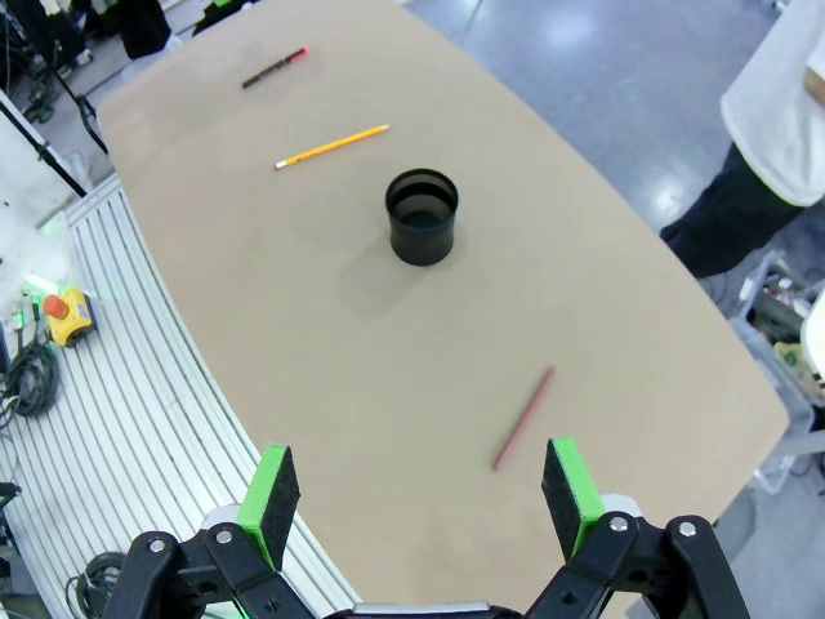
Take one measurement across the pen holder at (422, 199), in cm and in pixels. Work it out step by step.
Physical size ≈ 11.8 cm
Edge pixels: (422, 169), (422, 265)
Apparent size = 265 - 169 = 96 px
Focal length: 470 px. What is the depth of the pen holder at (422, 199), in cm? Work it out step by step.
Depth = focal length * physical size / apparent size = 470 * 11.8 / 96 = 57.8 cm
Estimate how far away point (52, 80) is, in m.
1.98
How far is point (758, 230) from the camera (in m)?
0.88
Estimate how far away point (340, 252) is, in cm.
60.3
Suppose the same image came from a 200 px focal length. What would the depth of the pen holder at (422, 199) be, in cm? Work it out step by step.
Depth = focal length * physical size / apparent size = 200 * 11.8 / 96 = 24.6 cm
